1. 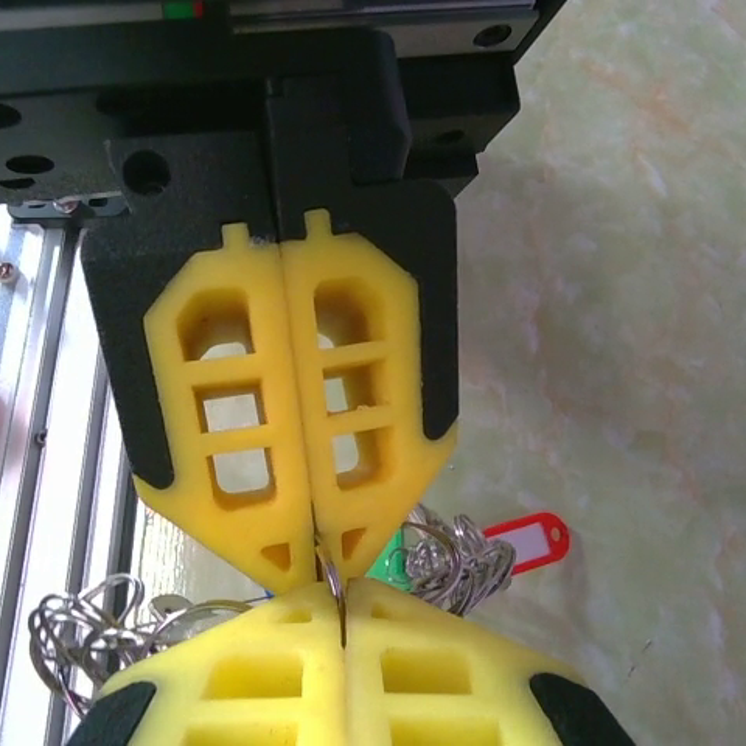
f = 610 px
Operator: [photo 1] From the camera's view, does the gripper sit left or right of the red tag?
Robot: left
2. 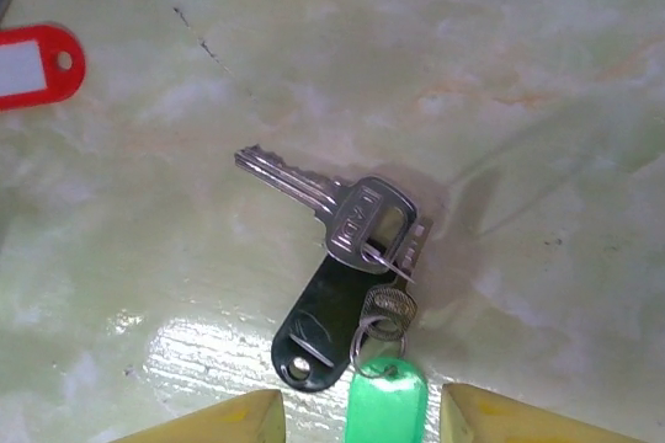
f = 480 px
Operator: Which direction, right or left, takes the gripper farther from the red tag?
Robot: right
